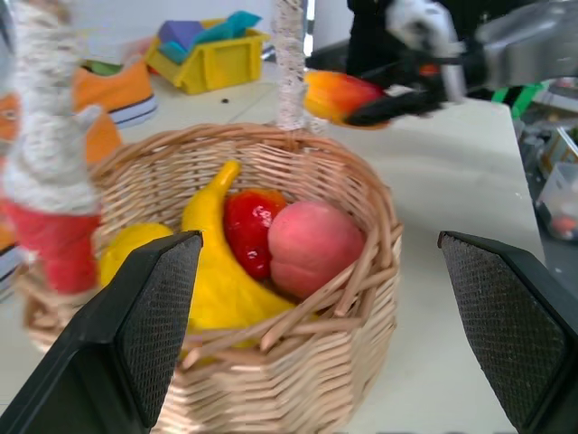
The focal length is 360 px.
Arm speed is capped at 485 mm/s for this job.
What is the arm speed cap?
The arm speed cap is 485 mm/s.
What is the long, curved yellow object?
It is a banana.
Less than 4 in between the lens and the surface at <404, 391>?
No.
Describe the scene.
A wicker basket of fruit sits on a pale table, between the two dark jaws at the photo's edges. Another robot arm reaches in from the upper right with a red and yellow fruit. A yellow bin and orange striped fabric are behind the basket.
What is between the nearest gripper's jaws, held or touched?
Nothing, the jaws are open.
